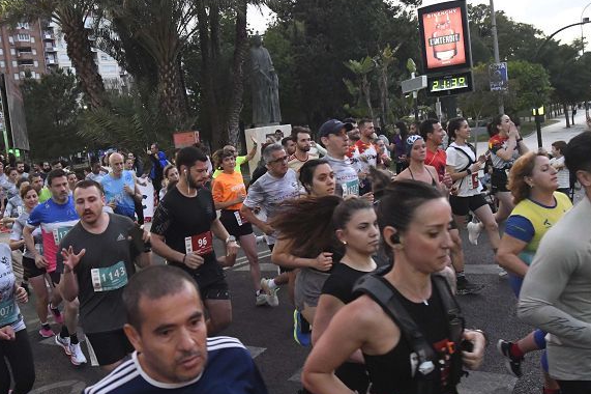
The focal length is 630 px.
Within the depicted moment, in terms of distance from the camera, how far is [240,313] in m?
7.62

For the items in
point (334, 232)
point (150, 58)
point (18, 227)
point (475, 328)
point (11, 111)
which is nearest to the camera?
point (334, 232)

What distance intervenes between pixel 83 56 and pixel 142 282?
20.6 m

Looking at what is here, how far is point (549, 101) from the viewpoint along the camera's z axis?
61.2m

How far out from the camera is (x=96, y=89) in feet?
69.2

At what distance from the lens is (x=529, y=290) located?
3.04m

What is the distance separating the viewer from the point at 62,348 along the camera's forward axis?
22.9ft

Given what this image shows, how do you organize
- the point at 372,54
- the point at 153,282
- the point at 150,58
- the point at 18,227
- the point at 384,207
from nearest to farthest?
the point at 153,282, the point at 384,207, the point at 18,227, the point at 150,58, the point at 372,54

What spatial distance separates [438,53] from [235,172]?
17.7 metres

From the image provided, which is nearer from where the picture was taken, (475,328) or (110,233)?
(110,233)

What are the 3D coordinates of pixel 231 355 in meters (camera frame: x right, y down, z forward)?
(-0.21, 0.51, 2.04)

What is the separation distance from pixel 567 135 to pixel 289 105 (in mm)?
16873

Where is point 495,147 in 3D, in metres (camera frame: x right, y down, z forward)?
(2.78, -0.69, 9.23)

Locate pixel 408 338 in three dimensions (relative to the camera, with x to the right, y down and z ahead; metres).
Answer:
(0.40, 0.51, 2.35)

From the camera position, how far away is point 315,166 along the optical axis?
5062 millimetres

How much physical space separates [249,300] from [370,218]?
4.91 m

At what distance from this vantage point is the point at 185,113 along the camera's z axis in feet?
73.6

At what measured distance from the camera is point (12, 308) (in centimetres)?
490

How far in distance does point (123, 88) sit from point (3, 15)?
16.8ft

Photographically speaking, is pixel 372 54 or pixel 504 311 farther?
pixel 372 54

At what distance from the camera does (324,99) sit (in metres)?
41.7

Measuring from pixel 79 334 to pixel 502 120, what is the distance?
21.2 feet
